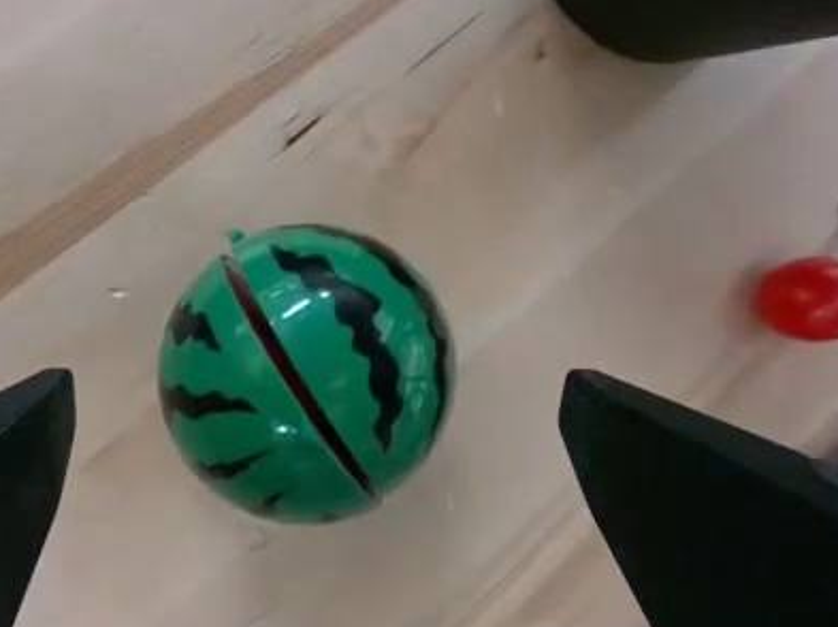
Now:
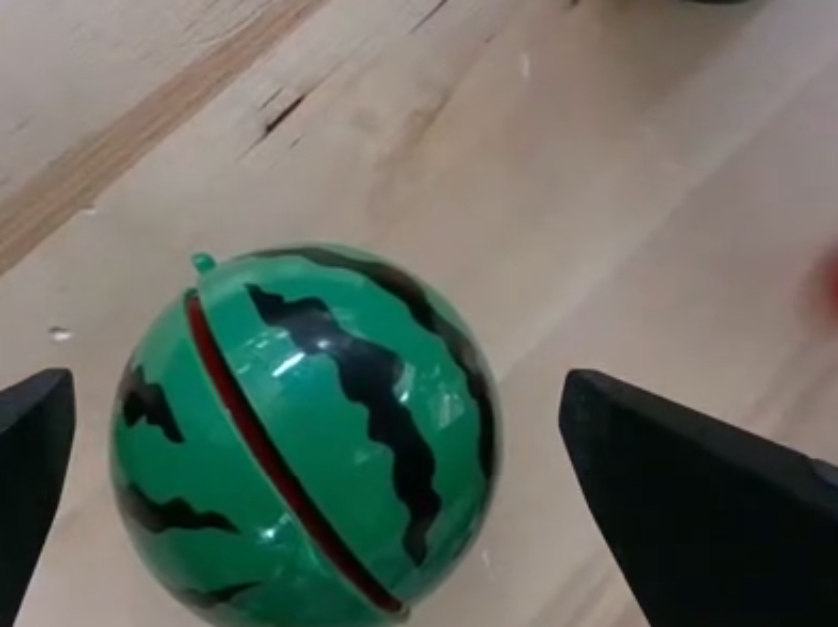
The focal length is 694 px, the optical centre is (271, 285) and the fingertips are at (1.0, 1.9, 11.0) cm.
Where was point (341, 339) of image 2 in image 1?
[337, 285]
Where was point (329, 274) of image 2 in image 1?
[332, 242]
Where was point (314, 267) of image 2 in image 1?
[321, 237]
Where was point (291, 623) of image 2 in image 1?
[289, 491]
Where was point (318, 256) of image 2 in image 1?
[324, 229]
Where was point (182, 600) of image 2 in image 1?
[211, 474]
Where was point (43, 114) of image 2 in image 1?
[115, 121]
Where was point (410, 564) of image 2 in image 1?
[380, 448]
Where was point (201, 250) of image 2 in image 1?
[234, 228]
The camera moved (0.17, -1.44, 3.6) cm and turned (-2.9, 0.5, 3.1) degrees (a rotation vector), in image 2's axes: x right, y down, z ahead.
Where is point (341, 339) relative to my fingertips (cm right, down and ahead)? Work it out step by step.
Match in image 1: (337, 285)
Lens distortion: small
Without the rotation = (337, 285) rotated by (2.9, -0.5, -3.1) degrees = (330, 246)
Shift in y = 246 - 339 = -93 px
Pixels from centre = 246 - 285 = -39 px
Depth = (focal length * move down - pixels from centre * move ahead) / shift = (694 * (-1.44) - (-39) * 3.6) / (-93) = (-999.36 - (-140.4)) / (-93) = -858.96 / (-93) = 9.2 cm
Right of the camera = (x - centre x) * depth / focal length = (341 - 271) * 9.2 / 694 = 0.9 cm
Down from the camera = (y - centre y) * depth / focal length = (339 - 285) * 9.2 / 694 = 0.7 cm
Offset = (right, down, depth) - fingertips = (0.9, 0.7, 9.2) - (1.0, 1.9, 11.0) = (-0.1, -1.2, -1.8) cm
Is that point where the fingertips would close? maybe
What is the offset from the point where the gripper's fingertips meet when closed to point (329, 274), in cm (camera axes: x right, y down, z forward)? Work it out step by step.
Match in image 1: (332, 242)
Lens distortion: small
Without the rotation = (332, 242) rotated by (2.9, -0.5, -3.1) degrees = (323, 204)
Shift in y = 204 - 274 = -70 px
Pixels from centre = 204 - 285 = -81 px
Depth = (focal length * move down - pixels from centre * move ahead) / shift = (694 * (-1.44) - (-81) * 3.6) / (-70) = (-999.36 - (-291.6)) / (-70) = -707.76 / (-70) = 10.1 cm
Right of the camera = (x - centre x) * depth / focal length = (329 - 271) * 10.1 / 694 = 0.8 cm
Down from the camera = (y - centre y) * depth / focal length = (274 - 285) * 10.1 / 694 = -0.2 cm
Offset = (right, down, depth) - fingertips = (0.8, -0.2, 10.1) - (1.0, 1.9, 11.0) = (-0.2, -2.1, -0.9) cm
Is that point where the fingertips would close? no
